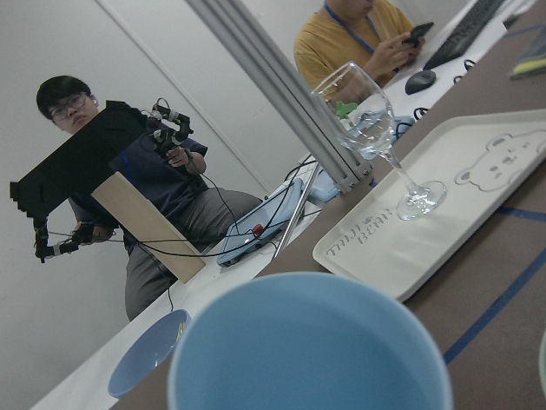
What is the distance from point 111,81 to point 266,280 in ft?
7.950

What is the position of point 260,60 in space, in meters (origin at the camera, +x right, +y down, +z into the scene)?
(-0.019, -0.225, 0.629)

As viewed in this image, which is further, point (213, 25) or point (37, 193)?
point (37, 193)

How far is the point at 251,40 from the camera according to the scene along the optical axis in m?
0.620

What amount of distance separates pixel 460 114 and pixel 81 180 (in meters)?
0.989

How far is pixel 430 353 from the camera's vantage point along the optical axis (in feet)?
0.571

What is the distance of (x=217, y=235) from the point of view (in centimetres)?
147.3

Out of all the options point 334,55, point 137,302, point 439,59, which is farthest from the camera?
point 334,55

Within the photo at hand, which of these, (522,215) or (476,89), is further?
(476,89)

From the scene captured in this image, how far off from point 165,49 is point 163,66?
0.304 ft

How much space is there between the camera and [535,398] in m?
0.267

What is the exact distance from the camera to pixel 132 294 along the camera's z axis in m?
1.422

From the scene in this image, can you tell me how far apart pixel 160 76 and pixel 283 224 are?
1.709 metres

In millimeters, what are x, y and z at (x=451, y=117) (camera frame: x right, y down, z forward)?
(320, -156, 723)

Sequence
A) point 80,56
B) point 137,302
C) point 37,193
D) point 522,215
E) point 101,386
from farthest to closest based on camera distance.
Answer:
point 80,56, point 137,302, point 37,193, point 101,386, point 522,215

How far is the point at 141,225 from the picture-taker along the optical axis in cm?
122.8

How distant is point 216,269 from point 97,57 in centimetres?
170.6

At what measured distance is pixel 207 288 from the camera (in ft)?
3.579

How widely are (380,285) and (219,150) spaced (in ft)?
7.213

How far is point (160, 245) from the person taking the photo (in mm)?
1247

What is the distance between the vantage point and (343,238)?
0.606 metres

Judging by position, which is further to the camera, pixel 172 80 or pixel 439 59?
pixel 172 80

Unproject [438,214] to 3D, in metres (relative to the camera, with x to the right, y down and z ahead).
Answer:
(0.208, 0.011, 0.506)
